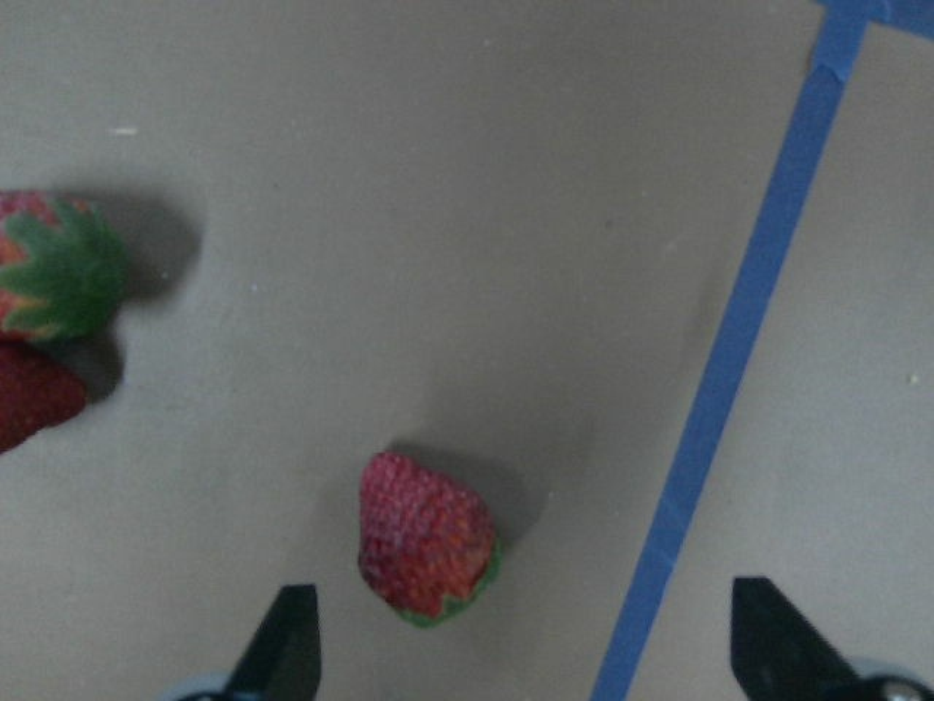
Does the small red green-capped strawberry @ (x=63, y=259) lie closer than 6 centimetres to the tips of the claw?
no
